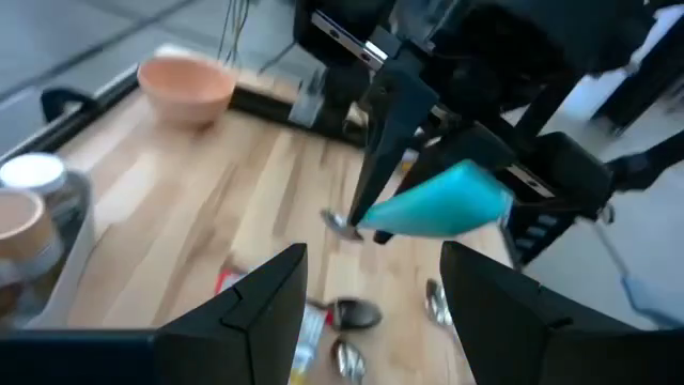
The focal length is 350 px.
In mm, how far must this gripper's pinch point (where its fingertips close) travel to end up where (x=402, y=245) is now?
454

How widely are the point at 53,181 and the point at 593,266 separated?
2.673 meters

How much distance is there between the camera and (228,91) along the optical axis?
60.2 centimetres

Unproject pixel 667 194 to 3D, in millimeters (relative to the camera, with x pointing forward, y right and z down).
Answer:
(3368, 3171, -18)

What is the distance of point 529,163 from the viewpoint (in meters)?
0.192

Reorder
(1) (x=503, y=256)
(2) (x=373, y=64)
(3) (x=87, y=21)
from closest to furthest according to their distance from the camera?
(2) (x=373, y=64) < (1) (x=503, y=256) < (3) (x=87, y=21)

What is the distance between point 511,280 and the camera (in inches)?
3.02

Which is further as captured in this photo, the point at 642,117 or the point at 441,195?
the point at 642,117

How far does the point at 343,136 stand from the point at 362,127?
0.052 meters

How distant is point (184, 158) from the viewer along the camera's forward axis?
54.2cm

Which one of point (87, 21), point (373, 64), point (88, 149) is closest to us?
point (373, 64)

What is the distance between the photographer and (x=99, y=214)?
0.427 metres

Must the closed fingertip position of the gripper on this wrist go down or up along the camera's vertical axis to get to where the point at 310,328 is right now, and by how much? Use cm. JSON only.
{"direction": "down", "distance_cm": 12.4}

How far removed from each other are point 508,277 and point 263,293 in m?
0.054

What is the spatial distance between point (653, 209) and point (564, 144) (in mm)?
3906

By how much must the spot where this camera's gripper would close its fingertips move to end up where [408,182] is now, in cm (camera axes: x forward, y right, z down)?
(7.2, 2.3, -2.6)

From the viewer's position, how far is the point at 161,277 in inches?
15.53

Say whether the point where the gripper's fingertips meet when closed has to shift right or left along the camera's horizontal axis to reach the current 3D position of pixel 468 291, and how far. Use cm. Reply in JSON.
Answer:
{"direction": "right", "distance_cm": 2.1}

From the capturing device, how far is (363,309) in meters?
0.411

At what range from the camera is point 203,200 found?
495 mm

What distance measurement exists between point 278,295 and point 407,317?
419 mm

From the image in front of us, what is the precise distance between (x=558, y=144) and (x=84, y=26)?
10.351 ft

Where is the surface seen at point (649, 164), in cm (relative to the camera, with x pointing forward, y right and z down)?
(67.5, 60.0, -6.3)

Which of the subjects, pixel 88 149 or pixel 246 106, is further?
pixel 246 106

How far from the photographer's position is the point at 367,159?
6.99 inches

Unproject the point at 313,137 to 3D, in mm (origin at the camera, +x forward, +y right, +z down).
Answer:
(693, -63, -117)
